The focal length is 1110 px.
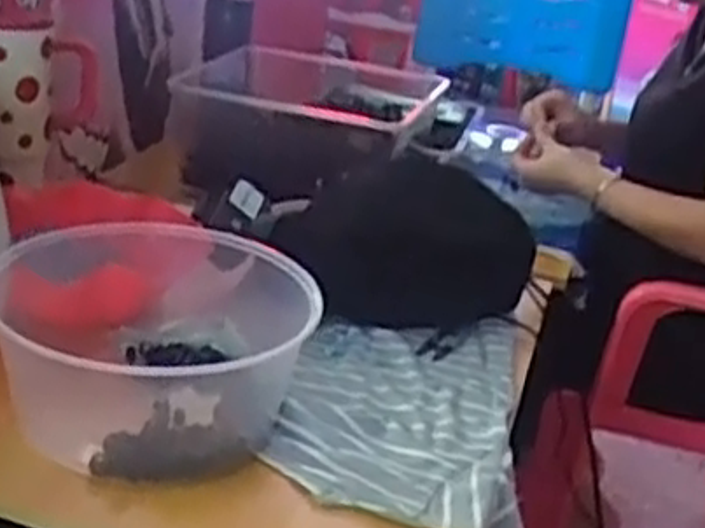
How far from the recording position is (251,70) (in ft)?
5.406

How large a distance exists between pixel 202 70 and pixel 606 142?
591 millimetres

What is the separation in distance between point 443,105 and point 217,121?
0.542 meters

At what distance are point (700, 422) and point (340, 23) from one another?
1.239 metres

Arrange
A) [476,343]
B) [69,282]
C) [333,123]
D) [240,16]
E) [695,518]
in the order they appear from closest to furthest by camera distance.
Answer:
[69,282], [476,343], [333,123], [240,16], [695,518]

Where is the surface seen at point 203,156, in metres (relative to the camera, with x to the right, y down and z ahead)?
(-0.200, -0.145, 1.482)

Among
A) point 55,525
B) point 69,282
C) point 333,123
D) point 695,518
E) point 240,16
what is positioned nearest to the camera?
point 55,525

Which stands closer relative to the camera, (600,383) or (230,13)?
(600,383)

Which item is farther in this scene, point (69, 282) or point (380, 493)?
point (69, 282)

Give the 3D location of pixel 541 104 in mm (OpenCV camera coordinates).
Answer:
(259, -221, 1568)

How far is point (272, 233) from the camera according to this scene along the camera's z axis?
102.3 centimetres

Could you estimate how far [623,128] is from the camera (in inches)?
59.93

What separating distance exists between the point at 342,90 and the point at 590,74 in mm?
909

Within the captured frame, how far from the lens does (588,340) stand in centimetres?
144.0

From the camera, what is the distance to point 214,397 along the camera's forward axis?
793 millimetres

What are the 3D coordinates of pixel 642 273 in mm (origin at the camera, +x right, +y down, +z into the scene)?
(349, 12, 1387)

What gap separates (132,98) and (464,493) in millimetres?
898

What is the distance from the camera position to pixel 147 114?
150.9 centimetres

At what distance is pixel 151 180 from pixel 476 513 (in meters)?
0.904

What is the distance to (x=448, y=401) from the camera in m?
0.864

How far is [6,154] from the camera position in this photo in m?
1.063

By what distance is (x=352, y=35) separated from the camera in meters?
2.440

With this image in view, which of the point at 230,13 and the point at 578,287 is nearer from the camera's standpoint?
the point at 578,287
